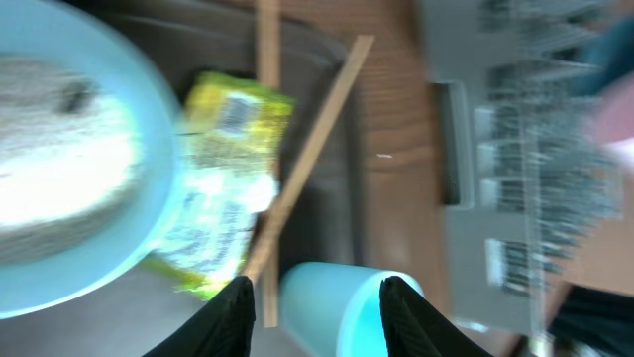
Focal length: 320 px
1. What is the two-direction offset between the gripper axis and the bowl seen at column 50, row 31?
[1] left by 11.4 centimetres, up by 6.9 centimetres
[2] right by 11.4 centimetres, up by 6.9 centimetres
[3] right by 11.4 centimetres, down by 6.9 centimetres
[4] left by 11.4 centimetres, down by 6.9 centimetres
1
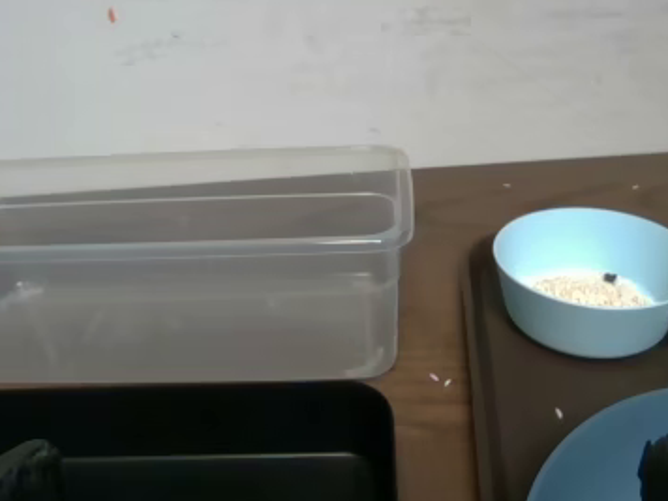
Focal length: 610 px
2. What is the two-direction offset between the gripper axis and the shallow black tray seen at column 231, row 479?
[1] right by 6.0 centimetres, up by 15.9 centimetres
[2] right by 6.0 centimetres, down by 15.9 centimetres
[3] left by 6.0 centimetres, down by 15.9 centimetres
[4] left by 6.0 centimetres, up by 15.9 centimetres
3
